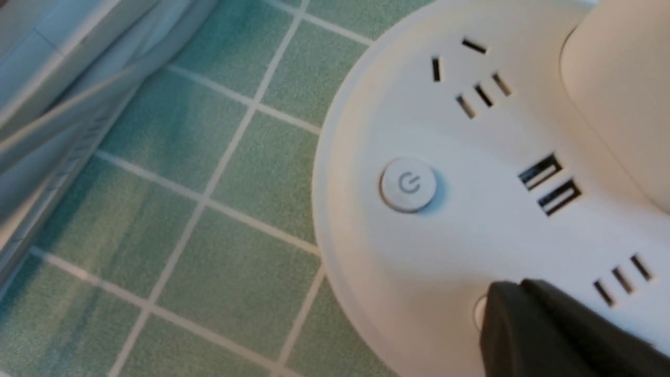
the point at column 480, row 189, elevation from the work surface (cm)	3
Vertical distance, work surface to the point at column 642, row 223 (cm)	3
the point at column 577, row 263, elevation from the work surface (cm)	3
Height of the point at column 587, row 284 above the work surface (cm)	3
